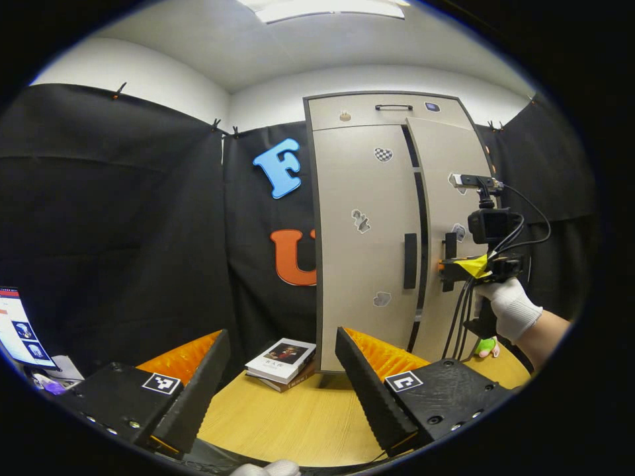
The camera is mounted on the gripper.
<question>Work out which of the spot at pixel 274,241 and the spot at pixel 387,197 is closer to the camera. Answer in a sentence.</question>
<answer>The spot at pixel 387,197 is closer.</answer>
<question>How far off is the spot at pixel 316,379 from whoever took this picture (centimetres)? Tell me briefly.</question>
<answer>About 30.9 cm from the camera.</answer>
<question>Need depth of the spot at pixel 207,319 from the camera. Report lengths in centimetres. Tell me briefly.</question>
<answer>Around 42.2 cm.</answer>
